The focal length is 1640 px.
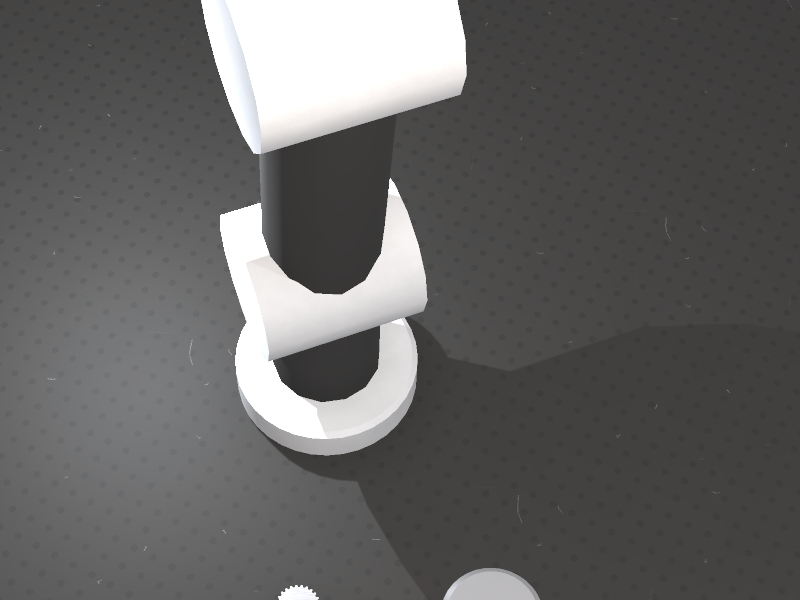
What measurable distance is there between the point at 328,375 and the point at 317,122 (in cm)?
36.3

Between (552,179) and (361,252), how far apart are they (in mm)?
365

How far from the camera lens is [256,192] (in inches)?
53.25

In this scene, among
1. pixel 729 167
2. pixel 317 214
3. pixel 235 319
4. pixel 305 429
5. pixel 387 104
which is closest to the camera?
pixel 387 104

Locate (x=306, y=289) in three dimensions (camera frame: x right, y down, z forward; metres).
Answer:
(-0.061, -0.007, 1.072)

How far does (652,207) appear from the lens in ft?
4.433

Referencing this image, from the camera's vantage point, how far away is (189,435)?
123.5 cm

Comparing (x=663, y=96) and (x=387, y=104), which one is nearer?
(x=387, y=104)

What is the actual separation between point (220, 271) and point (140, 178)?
0.115m

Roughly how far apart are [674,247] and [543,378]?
16.6 centimetres

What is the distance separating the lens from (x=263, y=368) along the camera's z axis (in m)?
1.226

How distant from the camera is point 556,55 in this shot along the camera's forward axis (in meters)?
1.434

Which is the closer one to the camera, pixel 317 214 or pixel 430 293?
pixel 317 214

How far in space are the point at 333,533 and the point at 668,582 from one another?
0.245 metres

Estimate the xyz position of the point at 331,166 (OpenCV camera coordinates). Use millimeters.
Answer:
(-39, -75, 925)

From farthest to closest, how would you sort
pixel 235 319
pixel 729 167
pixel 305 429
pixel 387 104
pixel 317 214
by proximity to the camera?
pixel 729 167 > pixel 235 319 > pixel 305 429 > pixel 317 214 > pixel 387 104

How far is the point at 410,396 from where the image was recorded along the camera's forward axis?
1.235 meters

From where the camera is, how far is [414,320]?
129.1cm

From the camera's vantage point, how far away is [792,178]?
4.491 feet

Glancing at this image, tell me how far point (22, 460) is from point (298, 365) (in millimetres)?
226

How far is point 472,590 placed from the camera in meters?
1.045

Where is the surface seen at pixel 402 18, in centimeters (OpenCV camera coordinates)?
(0.1, -14.2, 82.9)
